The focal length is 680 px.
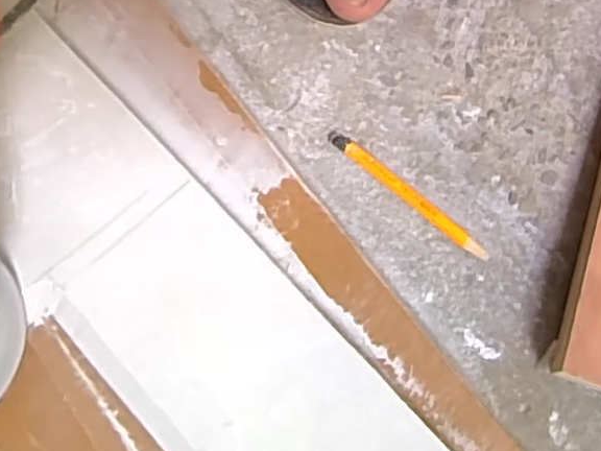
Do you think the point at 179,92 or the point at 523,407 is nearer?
the point at 523,407

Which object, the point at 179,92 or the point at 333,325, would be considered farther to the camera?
the point at 179,92

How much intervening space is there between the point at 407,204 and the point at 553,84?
0.107m

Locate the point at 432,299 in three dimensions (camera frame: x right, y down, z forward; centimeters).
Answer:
(6.8, 3.7, 34.2)

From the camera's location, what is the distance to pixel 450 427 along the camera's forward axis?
1.011 feet

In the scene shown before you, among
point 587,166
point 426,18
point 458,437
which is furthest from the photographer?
point 426,18

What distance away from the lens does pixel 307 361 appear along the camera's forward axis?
1.034ft

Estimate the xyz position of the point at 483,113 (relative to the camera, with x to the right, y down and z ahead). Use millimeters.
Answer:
(102, -62, 363)

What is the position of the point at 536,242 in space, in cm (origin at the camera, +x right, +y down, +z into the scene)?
(12.5, 0.9, 34.4)

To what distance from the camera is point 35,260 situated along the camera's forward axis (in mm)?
343

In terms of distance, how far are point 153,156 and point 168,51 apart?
0.068m

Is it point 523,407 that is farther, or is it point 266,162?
point 266,162

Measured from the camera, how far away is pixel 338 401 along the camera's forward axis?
0.308 metres

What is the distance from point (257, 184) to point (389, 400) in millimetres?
127

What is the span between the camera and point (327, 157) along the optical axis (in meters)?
0.370

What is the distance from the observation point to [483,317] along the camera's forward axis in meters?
0.336

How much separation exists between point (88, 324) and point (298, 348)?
97 mm

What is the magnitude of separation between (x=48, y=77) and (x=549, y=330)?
11.32 inches

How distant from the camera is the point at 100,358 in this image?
0.328 meters

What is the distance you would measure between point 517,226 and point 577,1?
0.459 feet

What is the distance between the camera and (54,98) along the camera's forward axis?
36.7 cm

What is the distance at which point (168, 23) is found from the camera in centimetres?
38.8

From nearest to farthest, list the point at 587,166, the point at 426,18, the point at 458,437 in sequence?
the point at 458,437, the point at 587,166, the point at 426,18
